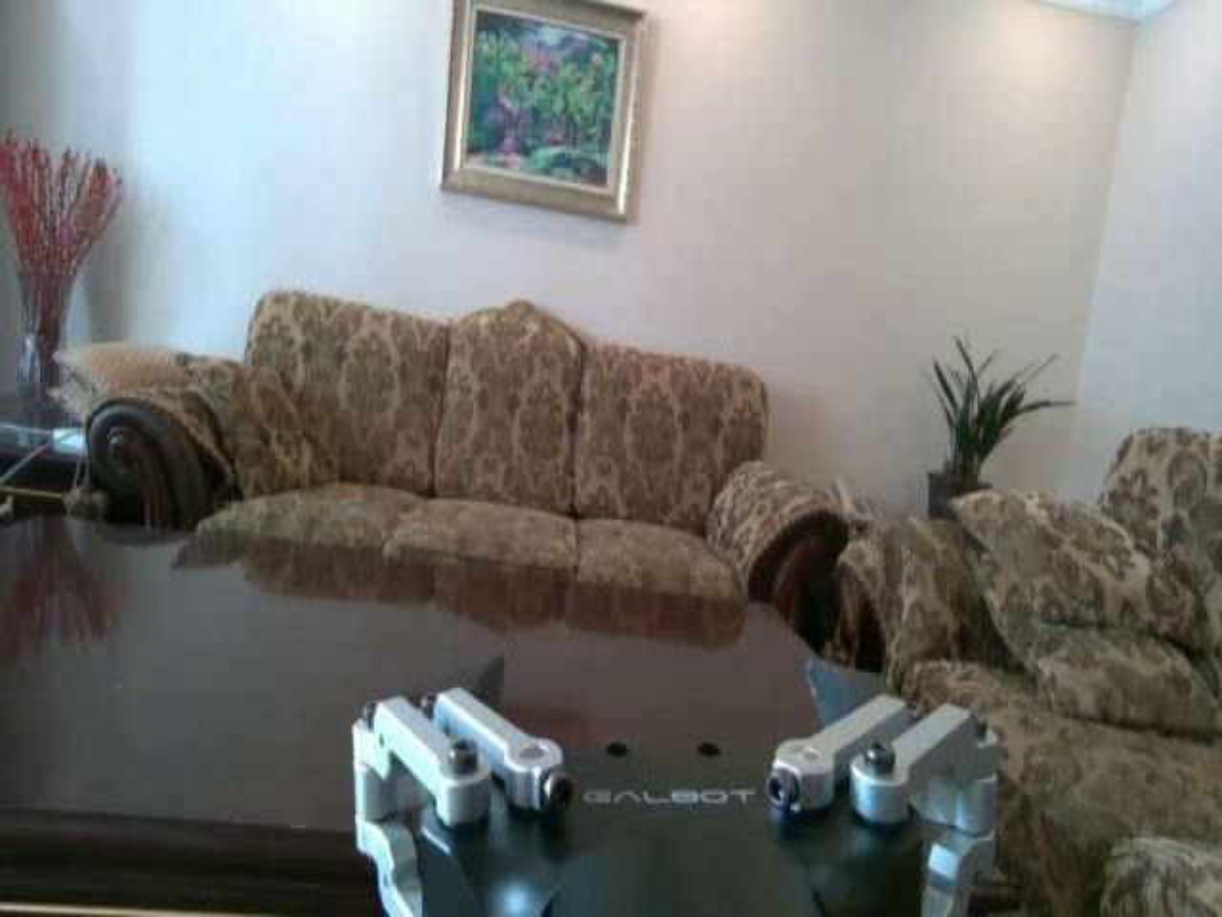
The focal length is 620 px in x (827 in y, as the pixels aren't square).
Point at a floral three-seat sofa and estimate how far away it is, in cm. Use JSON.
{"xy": [497, 438], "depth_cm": 244.9}
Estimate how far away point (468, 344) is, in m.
2.487
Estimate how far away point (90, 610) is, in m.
1.043
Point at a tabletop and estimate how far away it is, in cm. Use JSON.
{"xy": [285, 652], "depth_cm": 101.5}
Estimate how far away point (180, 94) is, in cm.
256.5
